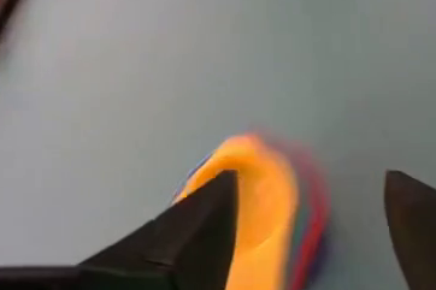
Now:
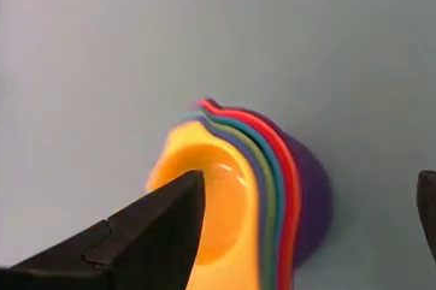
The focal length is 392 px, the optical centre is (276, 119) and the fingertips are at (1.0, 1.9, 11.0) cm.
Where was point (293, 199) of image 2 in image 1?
[320, 215]
